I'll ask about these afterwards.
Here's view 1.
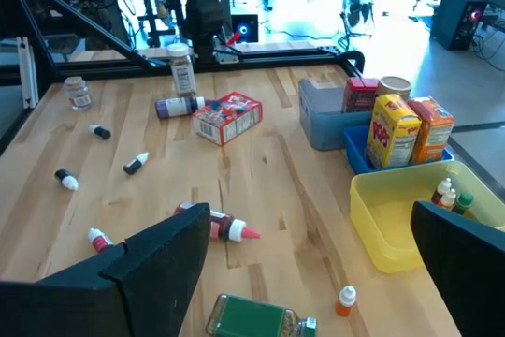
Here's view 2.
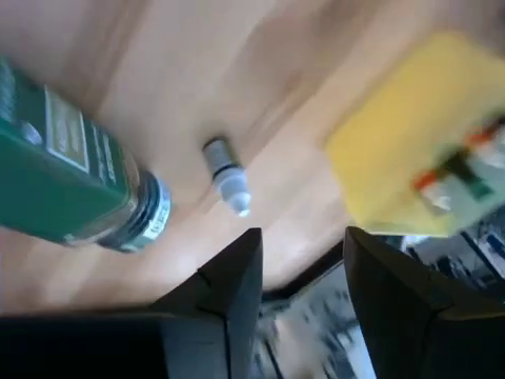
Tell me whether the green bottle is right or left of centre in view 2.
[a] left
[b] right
[a] left
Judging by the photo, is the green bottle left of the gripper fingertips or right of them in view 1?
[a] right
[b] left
[a] right
